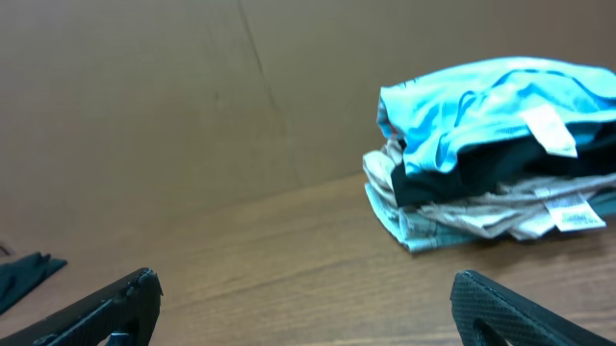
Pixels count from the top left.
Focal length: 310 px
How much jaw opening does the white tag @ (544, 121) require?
3.0 centimeters wide.
